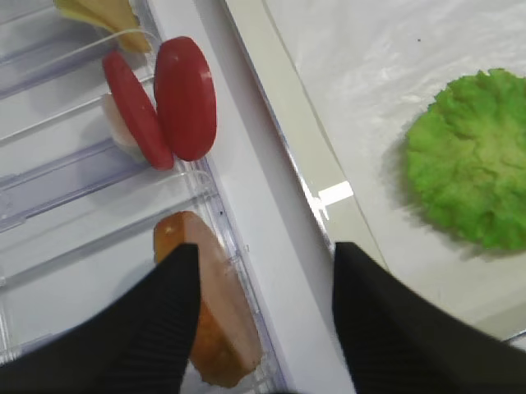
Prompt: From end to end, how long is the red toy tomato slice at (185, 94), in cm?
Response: 8 centimeters

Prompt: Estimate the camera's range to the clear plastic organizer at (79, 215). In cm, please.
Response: 30 centimeters

